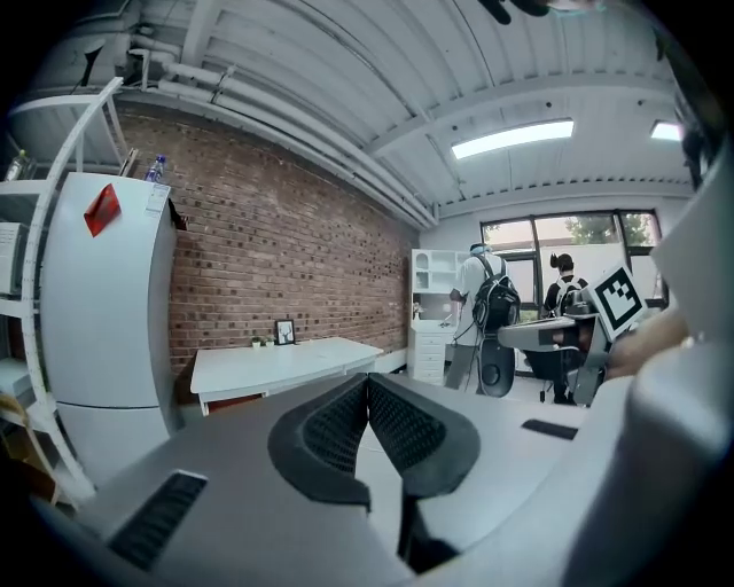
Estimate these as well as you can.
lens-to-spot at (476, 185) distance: 220 cm.
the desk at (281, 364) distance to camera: 91 cm.
